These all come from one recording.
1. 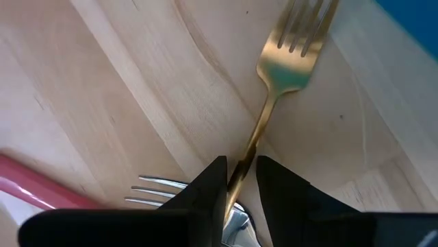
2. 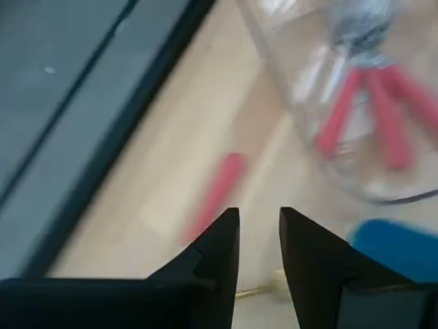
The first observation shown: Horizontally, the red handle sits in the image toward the left.
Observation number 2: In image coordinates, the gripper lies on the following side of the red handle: left.
